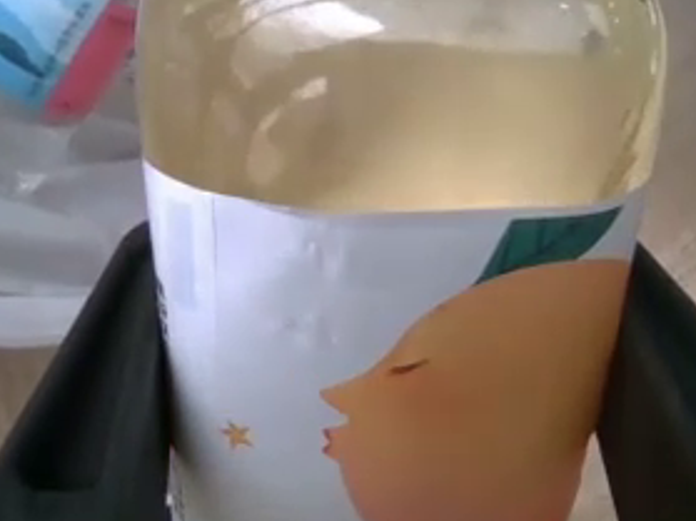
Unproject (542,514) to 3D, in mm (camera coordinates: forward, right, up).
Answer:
(104, 25, -32)

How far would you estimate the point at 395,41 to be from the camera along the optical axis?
0.258 feet

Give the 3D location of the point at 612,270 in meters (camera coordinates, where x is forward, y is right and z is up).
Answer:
(0.093, 0.029, -0.001)

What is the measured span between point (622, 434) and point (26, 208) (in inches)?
10.13

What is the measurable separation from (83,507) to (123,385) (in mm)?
17

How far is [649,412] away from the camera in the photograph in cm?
9.1

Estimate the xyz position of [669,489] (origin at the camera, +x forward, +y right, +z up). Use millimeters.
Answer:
(84, 33, -24)

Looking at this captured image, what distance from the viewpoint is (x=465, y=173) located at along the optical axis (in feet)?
0.267

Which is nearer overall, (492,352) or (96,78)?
(492,352)

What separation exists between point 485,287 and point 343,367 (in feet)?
0.056

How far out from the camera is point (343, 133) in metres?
0.080

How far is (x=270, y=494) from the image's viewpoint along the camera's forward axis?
0.097m

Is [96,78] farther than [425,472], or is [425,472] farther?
[96,78]

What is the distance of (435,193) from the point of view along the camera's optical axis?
8.1 centimetres

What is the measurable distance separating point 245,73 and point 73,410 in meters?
0.040

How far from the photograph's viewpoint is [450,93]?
0.261ft

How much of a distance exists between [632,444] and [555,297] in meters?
0.023

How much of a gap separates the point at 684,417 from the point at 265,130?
0.168 ft

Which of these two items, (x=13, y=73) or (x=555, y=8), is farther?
(x=13, y=73)

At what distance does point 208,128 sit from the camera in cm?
8.3

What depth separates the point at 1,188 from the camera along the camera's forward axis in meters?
0.298
